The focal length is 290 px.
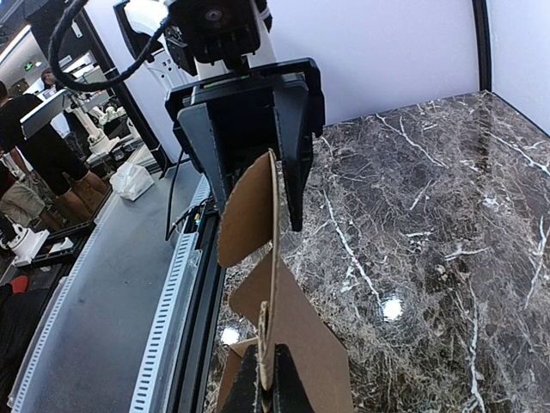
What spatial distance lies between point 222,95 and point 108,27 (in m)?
0.741

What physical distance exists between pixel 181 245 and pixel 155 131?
42.6 centimetres

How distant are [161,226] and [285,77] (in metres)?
0.577

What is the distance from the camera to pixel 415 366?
27.1 centimetres

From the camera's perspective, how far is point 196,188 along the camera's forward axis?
73.8 centimetres

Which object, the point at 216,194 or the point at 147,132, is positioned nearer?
the point at 216,194

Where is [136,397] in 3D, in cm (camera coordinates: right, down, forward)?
(-19.6, 28.5, 35.0)

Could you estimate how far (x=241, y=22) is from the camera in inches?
4.65

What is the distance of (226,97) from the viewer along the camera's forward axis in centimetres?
16.1

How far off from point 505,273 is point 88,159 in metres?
1.615

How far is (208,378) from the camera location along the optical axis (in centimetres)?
35.0

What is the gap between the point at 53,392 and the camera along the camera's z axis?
38.6 centimetres

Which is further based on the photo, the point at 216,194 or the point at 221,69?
the point at 221,69

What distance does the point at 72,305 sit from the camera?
56.3 cm

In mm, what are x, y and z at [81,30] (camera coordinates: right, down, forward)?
(-511, -485, 598)

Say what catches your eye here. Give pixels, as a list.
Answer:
- box (305,335)

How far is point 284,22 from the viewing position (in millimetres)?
616

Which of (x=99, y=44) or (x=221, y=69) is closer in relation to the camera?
(x=221, y=69)
